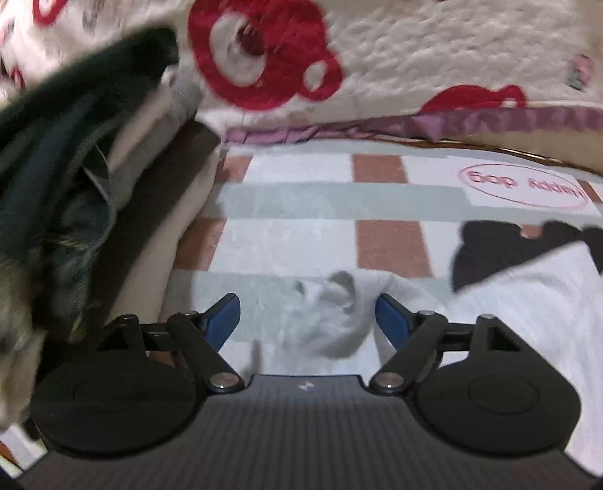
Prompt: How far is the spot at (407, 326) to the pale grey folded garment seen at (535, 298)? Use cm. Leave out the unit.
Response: 23.3

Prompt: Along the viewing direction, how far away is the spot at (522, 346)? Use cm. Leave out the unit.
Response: 6.4

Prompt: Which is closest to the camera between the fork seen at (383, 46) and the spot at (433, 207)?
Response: No fork in this image.

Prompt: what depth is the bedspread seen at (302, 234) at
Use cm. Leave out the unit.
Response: 24.5

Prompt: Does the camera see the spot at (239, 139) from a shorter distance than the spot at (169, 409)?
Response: No.

